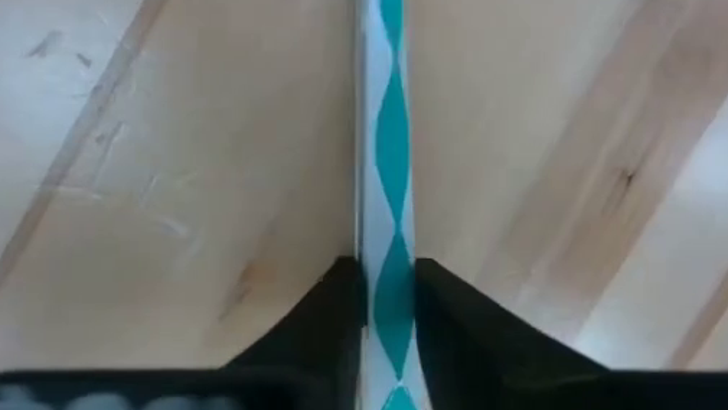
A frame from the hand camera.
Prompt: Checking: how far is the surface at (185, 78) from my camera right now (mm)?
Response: 76 millimetres

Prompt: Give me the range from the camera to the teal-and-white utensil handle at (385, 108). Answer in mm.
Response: 86 millimetres

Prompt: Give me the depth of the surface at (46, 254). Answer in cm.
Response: 7.7 centimetres

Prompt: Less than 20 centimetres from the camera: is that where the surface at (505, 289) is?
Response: yep

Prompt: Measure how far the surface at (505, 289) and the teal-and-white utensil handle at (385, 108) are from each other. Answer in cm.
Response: 4.7 centimetres

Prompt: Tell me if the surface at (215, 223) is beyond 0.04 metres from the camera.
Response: yep

